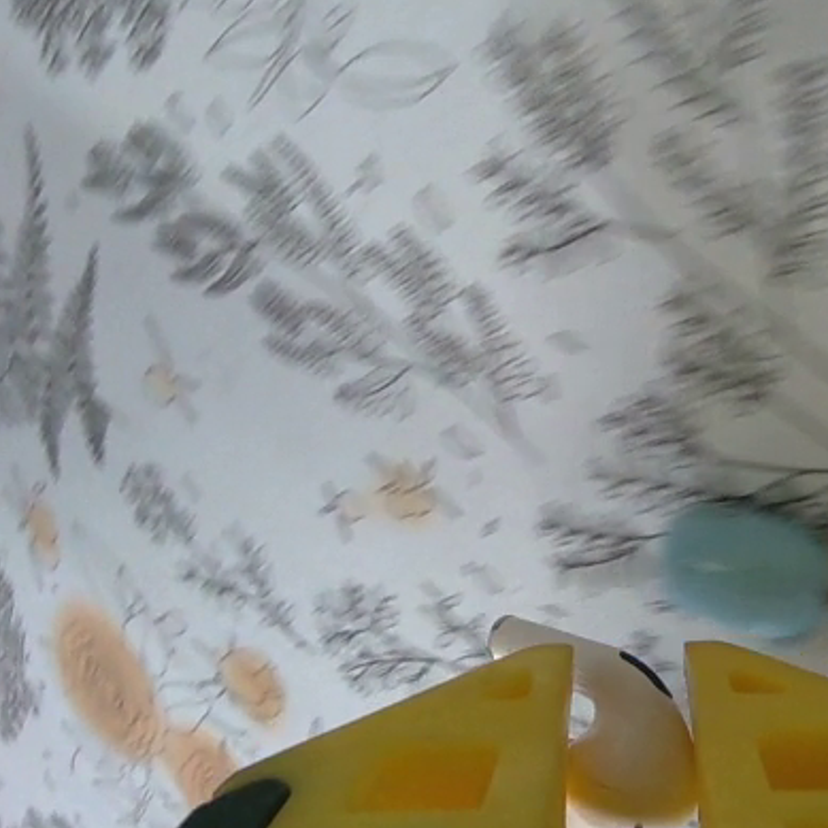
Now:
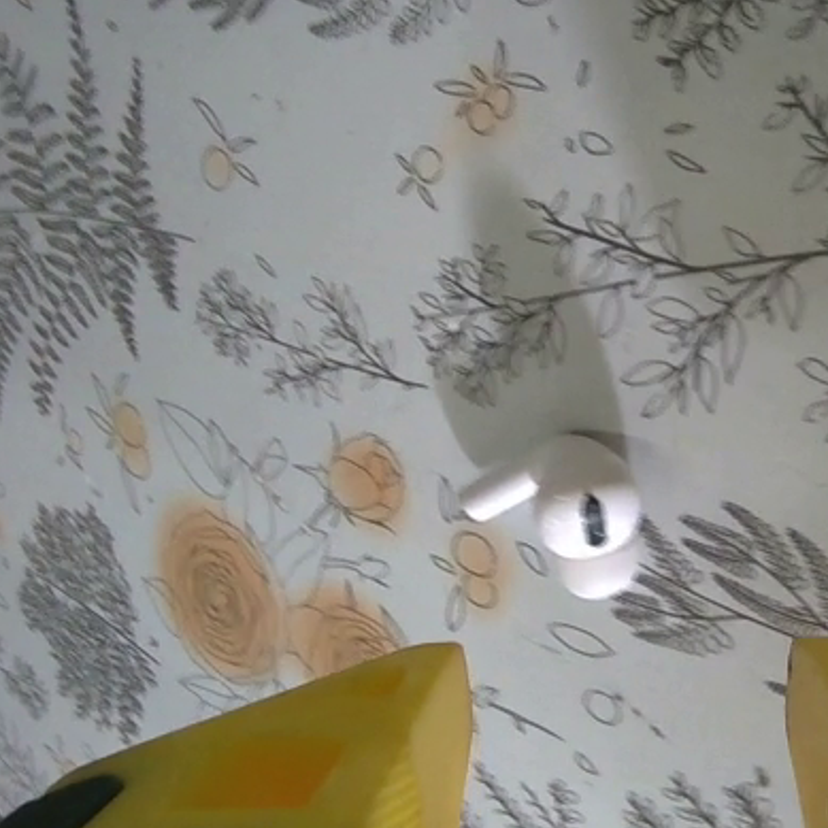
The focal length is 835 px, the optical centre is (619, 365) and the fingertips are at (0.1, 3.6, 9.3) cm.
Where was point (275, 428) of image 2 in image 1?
[179, 604]
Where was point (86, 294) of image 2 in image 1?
[14, 399]
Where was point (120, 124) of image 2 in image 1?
[71, 288]
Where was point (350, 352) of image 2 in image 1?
[256, 592]
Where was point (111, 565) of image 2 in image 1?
[9, 610]
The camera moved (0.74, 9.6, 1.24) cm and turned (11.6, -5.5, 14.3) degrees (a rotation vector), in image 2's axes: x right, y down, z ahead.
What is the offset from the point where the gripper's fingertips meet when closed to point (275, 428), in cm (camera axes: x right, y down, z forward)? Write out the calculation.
Match in image 1: (179, 604)
Lens distortion: small
With the camera's turn undone = (179, 604) rotated by (-11.6, 5.5, -14.3) degrees = (337, 885)
Disparity in y = 885 − 428 = 457 px
Pixels from centre = 885 − 365 = 520 px
Depth = (focal length × move down − pixels from centre × move ahead) ÷ disparity = (835 × 9.6 − 520 × 1.24) ÷ 457 = (8016 − 644.8) ÷ 457 = 7371.2 ÷ 457 = 16.1 cm
Right of the camera = (x − centre x) × depth ÷ focal length = (275 − 619) × 16.1 ÷ 835 = -6.6 cm
Down from the camera = (y − centre y) × depth ÷ focal length = (428 − 365) × 16.1 ÷ 835 = 1.2 cm
Offset = (right, down, depth) − fingertips = (-6.6, 1.2, 16.1) − (0.1, 3.6, 9.3) = (-6.7, -2.4, 6.8) cm
If I closed now, would that point be between the fingertips? no
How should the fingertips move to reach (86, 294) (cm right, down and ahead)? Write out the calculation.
Match in image 1: (14, 399)
Lens distortion: small
With the camera's turn undone = (14, 399) rotated by (-11.6, 5.5, -14.3) degrees = (151, 702)
Disparity in y = 702 − 294 = 408 px
Pixels from centre = 702 − 365 = 337 px
Depth = (focal length × move down − pixels from centre × move ahead) ÷ disparity = (835 × 9.6 − 337 × 1.24) ÷ 408 = (8016 − 417.88) ÷ 408 = 7598.12 ÷ 408 = 18.6 cm
Right of the camera = (x − centre x) × depth ÷ focal length = (86 − 619) × 18.6 ÷ 835 = -11.9 cm
Down from the camera = (y − centre y) × depth ÷ focal length = (294 − 365) × 18.6 ÷ 835 = -1.6 cm
Offset = (right, down, depth) − fingertips = (-11.9, -1.6, 18.6) − (0.1, 3.6, 9.3) = (-12.0, -5.2, 9.3) cm
If I closed now, would that point be between the fingertips? no
